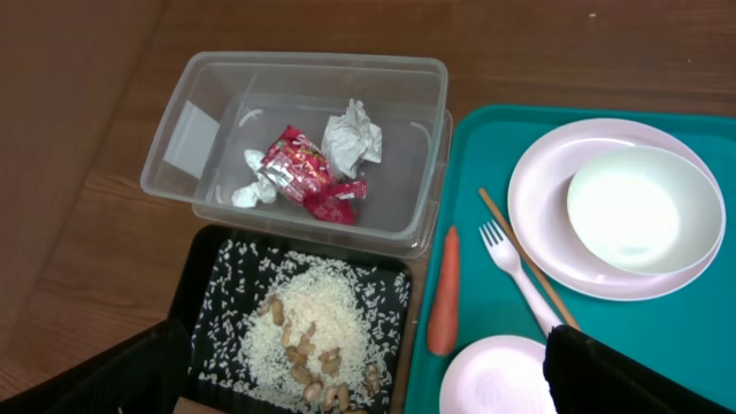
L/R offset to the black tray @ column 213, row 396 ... 17.6 cm to the left
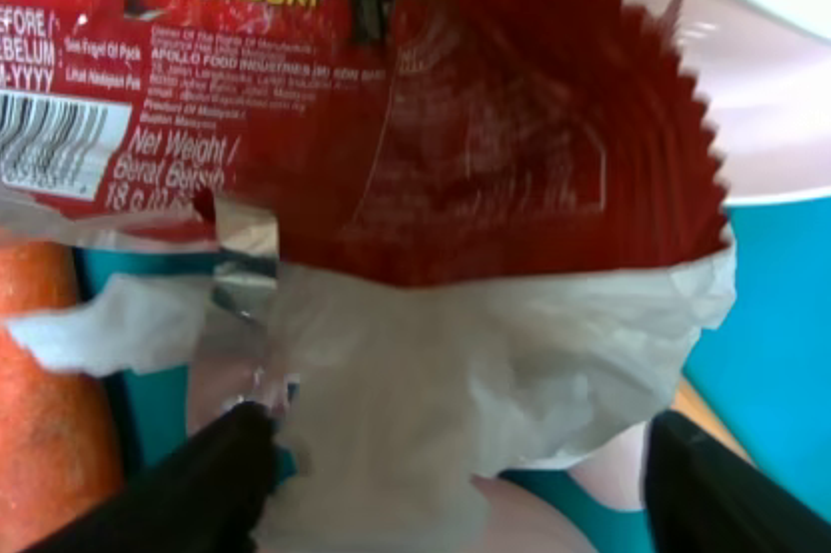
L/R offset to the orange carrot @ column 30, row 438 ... 7.7 cm to the left
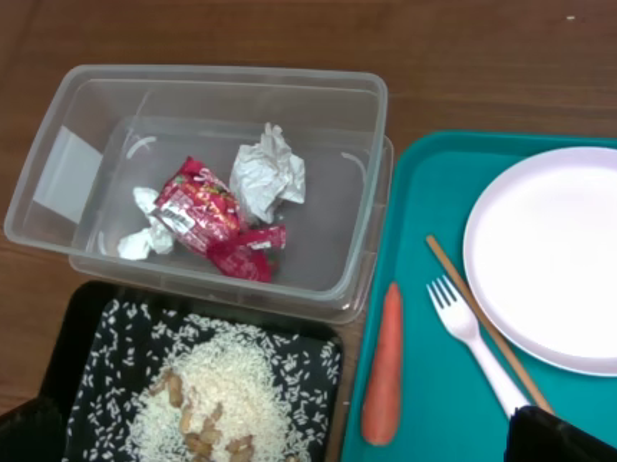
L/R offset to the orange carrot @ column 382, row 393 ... 7.4 cm to the right
